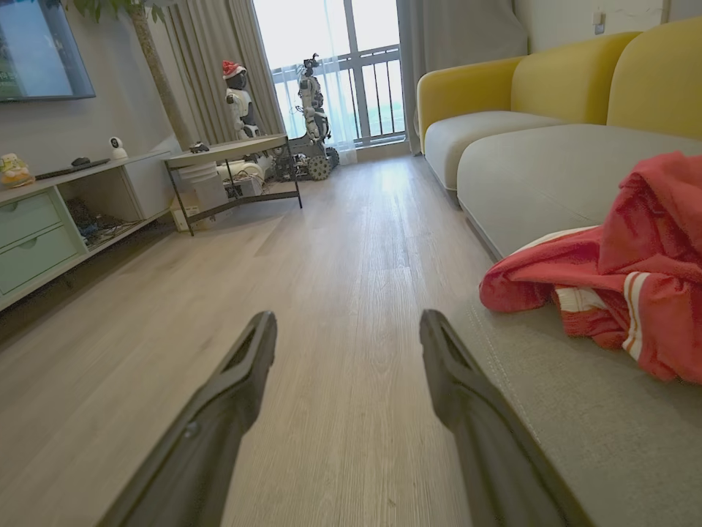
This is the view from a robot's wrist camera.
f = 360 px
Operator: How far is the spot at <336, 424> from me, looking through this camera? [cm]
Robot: That's 75.5 cm.
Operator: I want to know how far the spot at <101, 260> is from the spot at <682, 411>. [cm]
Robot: Estimated: 257.8 cm.
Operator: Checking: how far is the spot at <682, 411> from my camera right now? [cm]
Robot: Depth: 24.7 cm.
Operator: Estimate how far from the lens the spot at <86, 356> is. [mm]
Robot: Around 1178 mm.
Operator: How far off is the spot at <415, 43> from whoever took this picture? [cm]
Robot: That's 322.5 cm.
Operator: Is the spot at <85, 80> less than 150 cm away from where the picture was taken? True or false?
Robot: false
